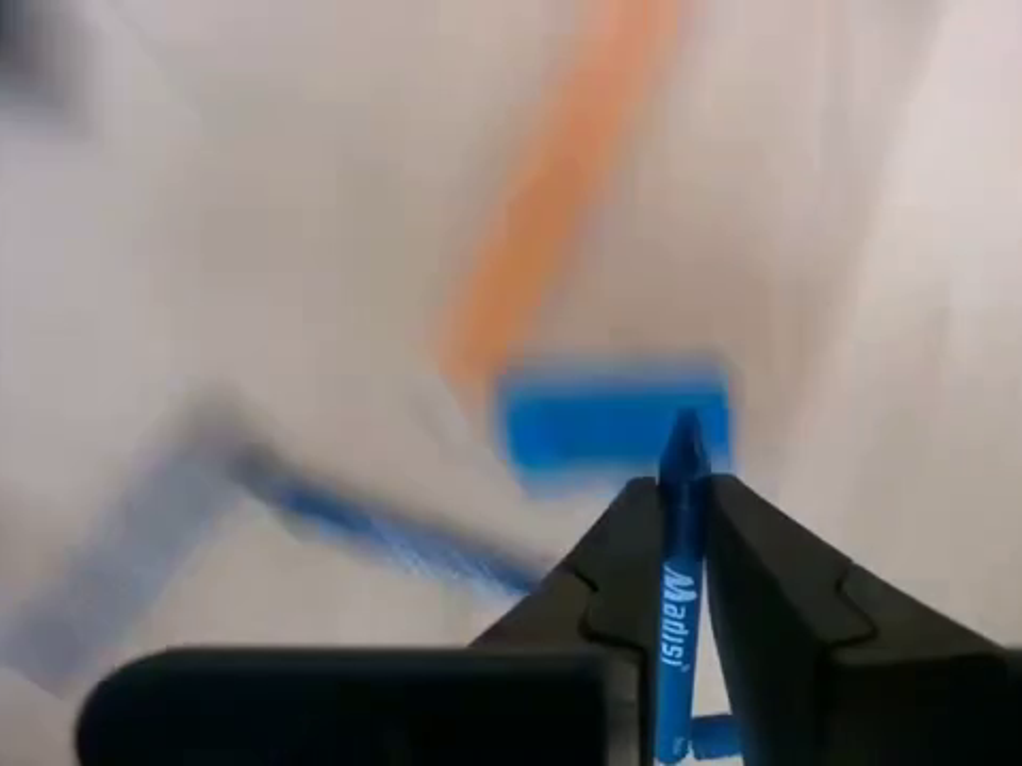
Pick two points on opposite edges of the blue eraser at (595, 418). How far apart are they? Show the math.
Real size ≈ 5.4 cm
Edges: (496, 424), (730, 410)
Apparent size = √((730 − 496)² + (424 − 410)²) = 234 px
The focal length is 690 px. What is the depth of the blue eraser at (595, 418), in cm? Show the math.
Distance = focal length × real size / apparent size = 690 × 5.4 / 234 = 15.9 cm
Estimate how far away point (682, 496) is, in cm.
10.5
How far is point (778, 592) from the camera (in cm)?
6.8
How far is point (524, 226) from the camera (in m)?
0.147
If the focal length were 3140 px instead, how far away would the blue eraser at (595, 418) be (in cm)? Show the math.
Distance = focal length × real size / apparent size = 3140 × 5.4 / 234 = 72.5 cm
